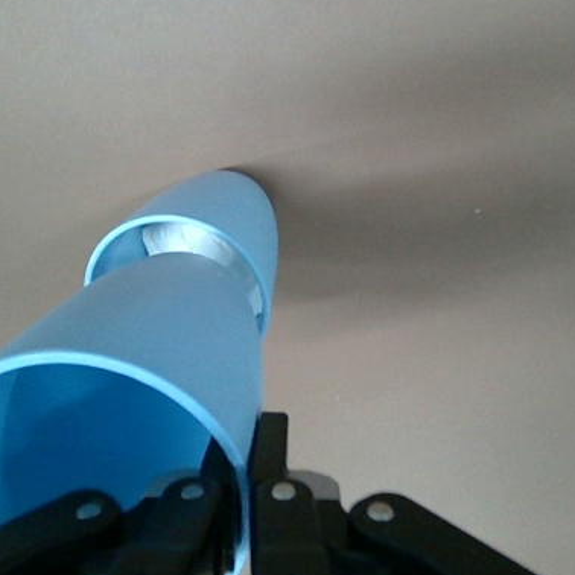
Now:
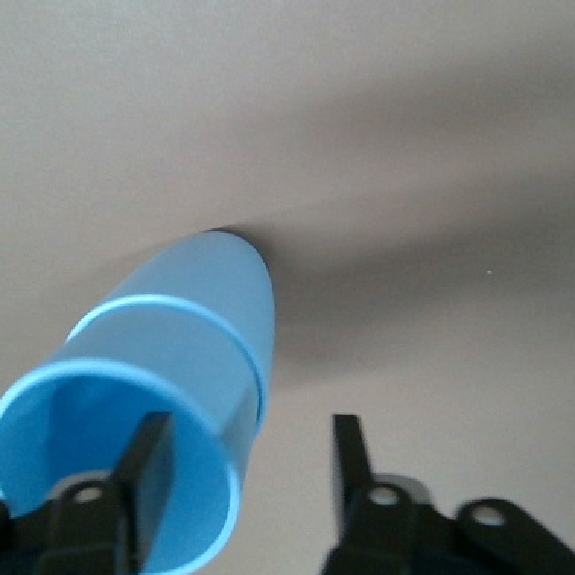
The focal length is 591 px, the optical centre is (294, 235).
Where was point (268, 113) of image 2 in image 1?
[273, 60]
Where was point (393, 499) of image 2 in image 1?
on the gripper
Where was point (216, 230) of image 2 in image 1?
[225, 170]
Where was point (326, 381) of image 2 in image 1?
[327, 313]
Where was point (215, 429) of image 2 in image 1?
moved
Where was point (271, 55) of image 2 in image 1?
[276, 5]
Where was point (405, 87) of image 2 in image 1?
[400, 35]
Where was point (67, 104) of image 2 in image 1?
[86, 52]
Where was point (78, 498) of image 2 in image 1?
on the gripper
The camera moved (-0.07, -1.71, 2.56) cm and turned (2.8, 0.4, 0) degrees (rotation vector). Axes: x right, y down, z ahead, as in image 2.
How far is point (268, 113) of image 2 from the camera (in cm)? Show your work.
In image 1: (273, 60)
Lens distortion: small
Without the rotation = (273, 60) rotated by (-2.8, -0.4, 0) degrees = (269, 91)
Disparity in y = 91 - 113 = -22 px
Pixels from centre = 91 - 235 = -144 px
Depth = (focal length * move down - pixels from centre * move ahead) / disparity = (591 * (-1.71) - (-144) * 2.56) / (-22) = (-1010.61 - (-368.64)) / (-22) = -641.97 / (-22) = 29.2 cm
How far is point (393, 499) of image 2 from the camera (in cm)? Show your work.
In image 1: it moves with the camera, so can't triangulate
Estimated depth ~ 11.4 cm
